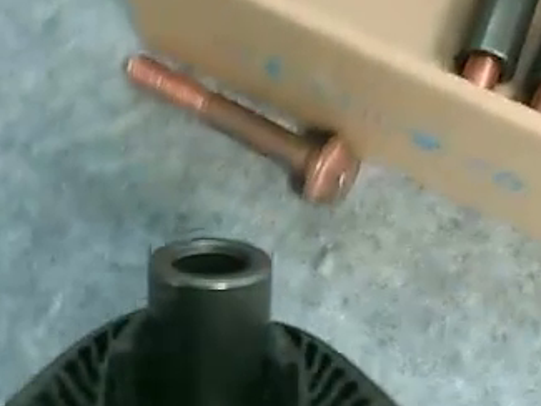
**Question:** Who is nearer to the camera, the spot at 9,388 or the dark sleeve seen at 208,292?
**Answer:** The dark sleeve seen at 208,292.

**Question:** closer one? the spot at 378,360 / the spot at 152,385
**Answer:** The spot at 152,385.

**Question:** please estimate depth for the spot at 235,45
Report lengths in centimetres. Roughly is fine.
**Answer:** 20 centimetres.

